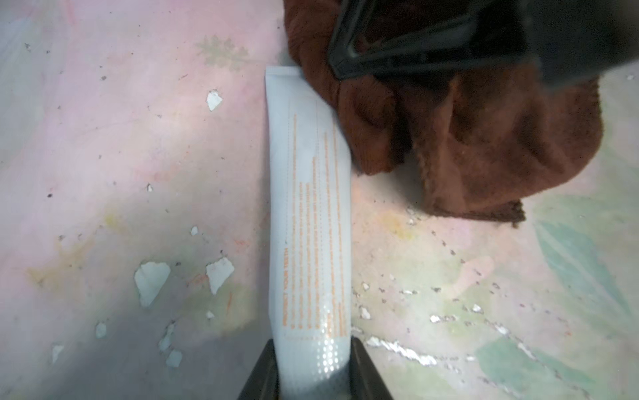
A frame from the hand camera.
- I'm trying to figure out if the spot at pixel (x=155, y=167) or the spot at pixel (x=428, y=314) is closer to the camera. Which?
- the spot at pixel (x=428, y=314)
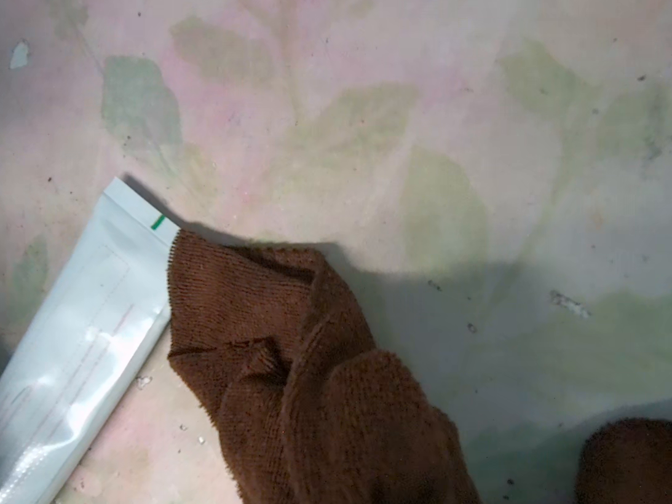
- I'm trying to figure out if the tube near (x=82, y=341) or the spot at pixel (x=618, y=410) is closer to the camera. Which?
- the spot at pixel (x=618, y=410)
